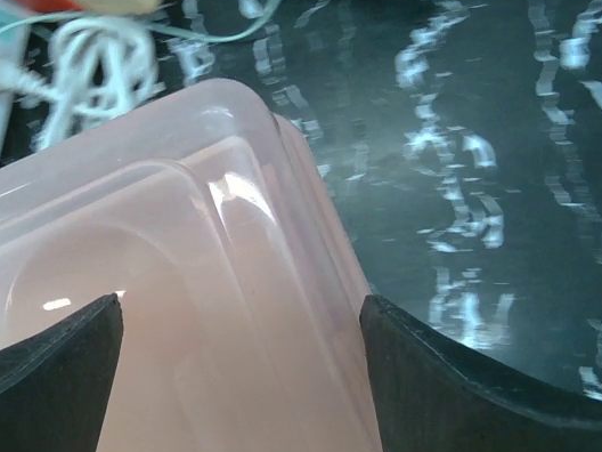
### Distance, the surface at (x=425, y=235) to the surface at (x=261, y=233), in cm? Digits only.
23.4

### hey which is further back, the surface at (x=425, y=235) or the surface at (x=115, y=0)
surface at (x=425, y=235)

### From the viewpoint of this shot, is the surface at (x=100, y=282) under 30 centimeters away? (yes/no)
Yes.

### depth of the surface at (x=70, y=350)
In cm, please. Digits only.
9.8

### Depth estimate for the surface at (x=261, y=233), please. In cm, please. Digits only.
14.0

### how far apart the surface at (x=393, y=0) and the surface at (x=100, y=282)
In cm, please. Digits only.
30.4

### Am I right that the surface at (x=281, y=207) is closer to the camera than the surface at (x=393, y=0), or not? (yes/no)
Yes.

